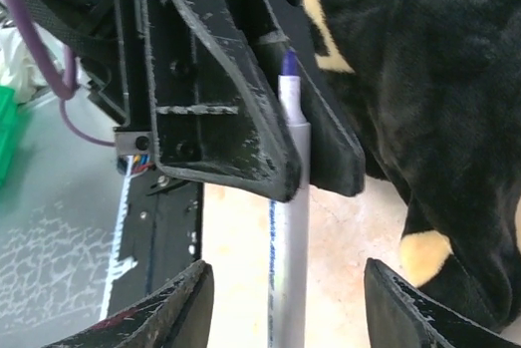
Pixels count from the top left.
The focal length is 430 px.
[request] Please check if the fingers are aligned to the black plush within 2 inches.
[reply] no
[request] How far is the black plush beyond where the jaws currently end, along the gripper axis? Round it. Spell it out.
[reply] six inches
